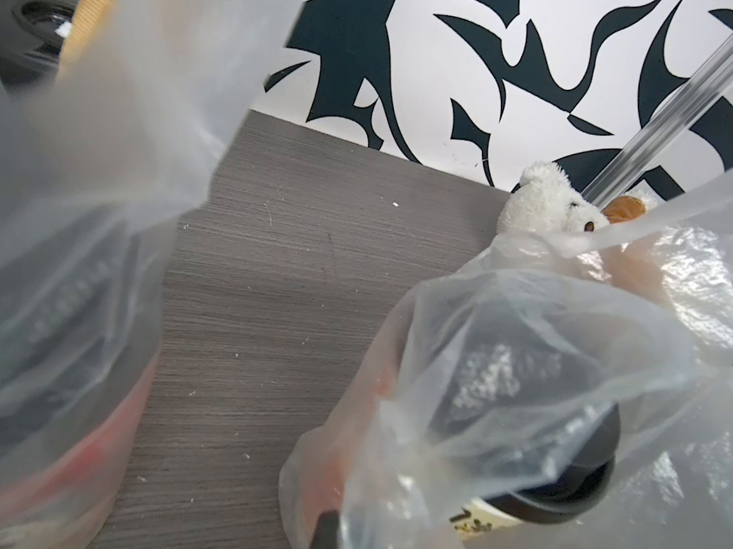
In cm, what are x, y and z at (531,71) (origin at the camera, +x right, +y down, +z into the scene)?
(22.8, -26.5, 63.3)

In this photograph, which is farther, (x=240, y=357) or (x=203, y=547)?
(x=240, y=357)

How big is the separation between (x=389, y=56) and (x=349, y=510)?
0.567 m

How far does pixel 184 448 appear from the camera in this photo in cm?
25.1

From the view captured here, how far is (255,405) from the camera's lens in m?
0.290

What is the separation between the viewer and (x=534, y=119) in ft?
2.264

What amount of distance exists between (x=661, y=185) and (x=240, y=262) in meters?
0.722

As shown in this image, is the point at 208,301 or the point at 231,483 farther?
the point at 208,301

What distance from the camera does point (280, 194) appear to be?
1.485 feet

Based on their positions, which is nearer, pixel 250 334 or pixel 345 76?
pixel 250 334

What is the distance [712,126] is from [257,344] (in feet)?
2.483

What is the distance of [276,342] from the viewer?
13.06 inches

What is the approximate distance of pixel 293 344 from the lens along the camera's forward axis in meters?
0.338

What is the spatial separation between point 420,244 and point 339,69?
237 millimetres

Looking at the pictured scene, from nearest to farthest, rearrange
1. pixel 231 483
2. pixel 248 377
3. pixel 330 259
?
pixel 231 483 < pixel 248 377 < pixel 330 259

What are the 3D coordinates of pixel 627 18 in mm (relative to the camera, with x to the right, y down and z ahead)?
(344, -319, 613)

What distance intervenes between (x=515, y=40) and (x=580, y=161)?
0.884ft

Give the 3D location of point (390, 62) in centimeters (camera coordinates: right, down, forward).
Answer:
(2.8, -25.5, 56.8)

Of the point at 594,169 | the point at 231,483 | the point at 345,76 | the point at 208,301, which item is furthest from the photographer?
the point at 594,169

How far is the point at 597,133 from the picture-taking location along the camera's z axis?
0.741 meters

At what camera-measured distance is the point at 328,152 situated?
21.77 inches

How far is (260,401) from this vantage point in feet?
0.965

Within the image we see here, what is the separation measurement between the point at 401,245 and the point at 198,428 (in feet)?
1.001
